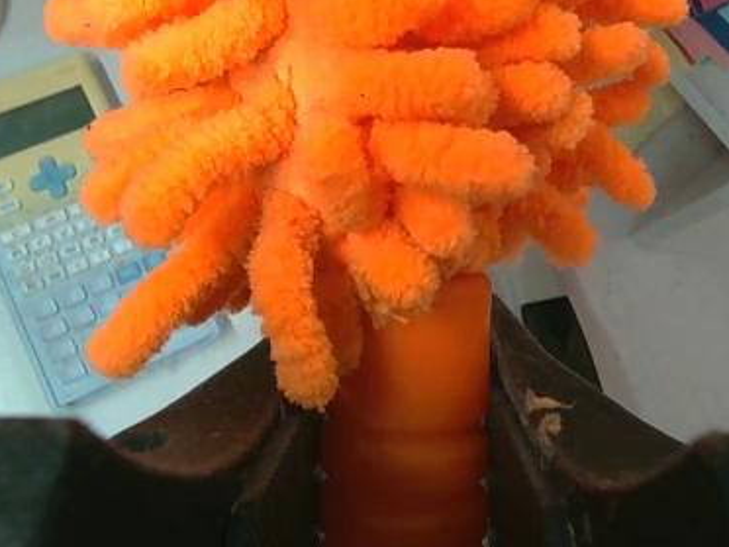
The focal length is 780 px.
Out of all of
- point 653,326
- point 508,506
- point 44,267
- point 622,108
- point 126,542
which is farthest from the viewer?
point 653,326

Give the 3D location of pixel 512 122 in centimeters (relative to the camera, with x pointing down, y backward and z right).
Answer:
(-1.8, -9.1, 1.8)

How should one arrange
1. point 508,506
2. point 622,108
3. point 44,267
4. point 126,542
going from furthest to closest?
point 44,267 > point 622,108 > point 508,506 > point 126,542

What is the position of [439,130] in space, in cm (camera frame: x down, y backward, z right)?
(-1.6, -8.4, 0.8)

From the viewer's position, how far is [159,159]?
0.088 m

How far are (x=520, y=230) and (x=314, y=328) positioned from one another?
0.113ft

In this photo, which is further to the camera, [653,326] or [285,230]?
[653,326]

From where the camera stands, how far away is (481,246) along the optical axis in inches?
3.89

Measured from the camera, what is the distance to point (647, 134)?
17.64 inches

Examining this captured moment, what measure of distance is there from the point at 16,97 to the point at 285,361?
1.159 ft

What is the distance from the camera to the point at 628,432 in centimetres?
8.0

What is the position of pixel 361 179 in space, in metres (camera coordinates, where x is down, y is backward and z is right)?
(-0.011, -0.087, 0.000)

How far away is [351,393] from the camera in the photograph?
102mm

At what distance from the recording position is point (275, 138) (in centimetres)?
8.9

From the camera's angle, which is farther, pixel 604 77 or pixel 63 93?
pixel 63 93

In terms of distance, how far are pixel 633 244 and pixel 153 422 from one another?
394 mm

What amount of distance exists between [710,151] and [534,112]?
0.419 metres

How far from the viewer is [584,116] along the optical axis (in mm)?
96

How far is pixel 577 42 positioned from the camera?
8.9 cm

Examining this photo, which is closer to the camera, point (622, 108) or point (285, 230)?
point (285, 230)

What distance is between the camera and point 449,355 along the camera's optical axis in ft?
0.331

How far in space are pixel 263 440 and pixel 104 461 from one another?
1.43 inches
